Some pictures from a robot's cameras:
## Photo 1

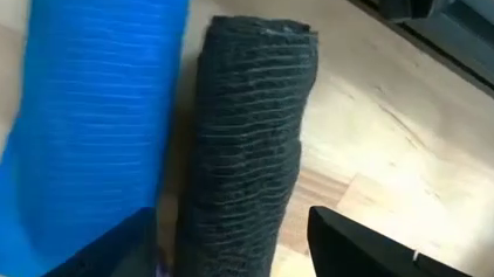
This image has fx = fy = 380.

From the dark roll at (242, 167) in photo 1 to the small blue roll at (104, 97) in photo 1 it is 1.7 inches.
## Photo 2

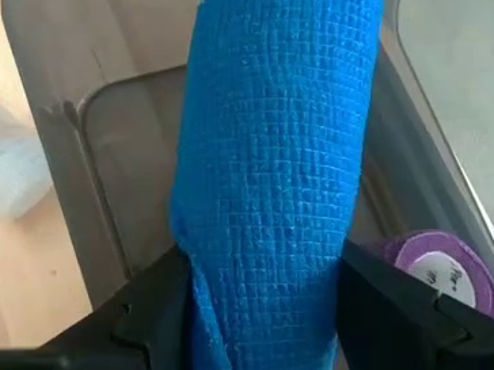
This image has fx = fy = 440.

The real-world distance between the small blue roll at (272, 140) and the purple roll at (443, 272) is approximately 3.9 inches.
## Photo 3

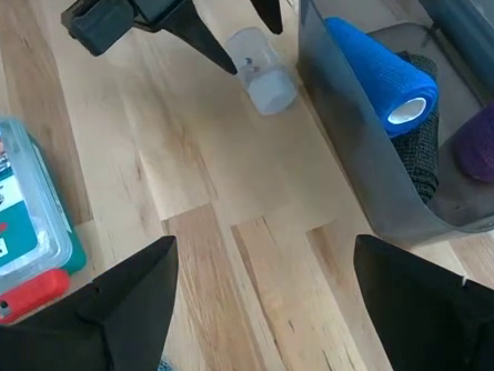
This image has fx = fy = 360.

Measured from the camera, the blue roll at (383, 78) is 8.2 inches away.
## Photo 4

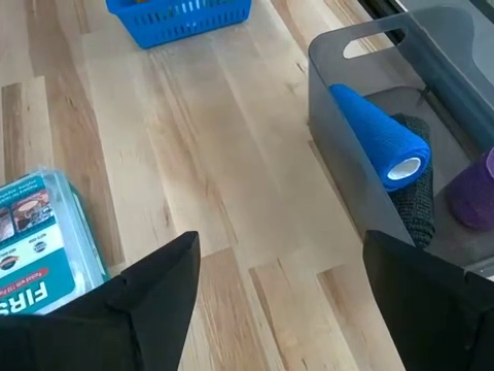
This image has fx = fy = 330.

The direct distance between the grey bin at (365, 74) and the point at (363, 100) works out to 2.5 inches.
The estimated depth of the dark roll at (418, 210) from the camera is 9.2 inches.
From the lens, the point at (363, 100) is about 10.1 inches away.
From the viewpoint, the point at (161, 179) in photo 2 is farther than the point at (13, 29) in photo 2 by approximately 3.2 inches.
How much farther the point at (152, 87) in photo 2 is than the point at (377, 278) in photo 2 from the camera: 4.9 inches.
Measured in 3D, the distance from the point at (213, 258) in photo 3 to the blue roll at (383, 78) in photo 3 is 6.1 inches.
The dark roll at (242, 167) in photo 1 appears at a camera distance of 4.2 inches.
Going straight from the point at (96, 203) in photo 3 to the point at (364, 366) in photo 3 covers 8.3 inches.
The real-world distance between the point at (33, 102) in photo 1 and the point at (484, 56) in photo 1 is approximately 5.9 inches.
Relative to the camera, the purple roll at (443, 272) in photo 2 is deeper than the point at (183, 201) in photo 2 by 2.4 inches.
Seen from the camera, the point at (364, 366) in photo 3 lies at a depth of 8.7 inches.
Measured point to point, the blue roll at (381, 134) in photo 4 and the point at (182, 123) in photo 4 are 7.3 inches apart.
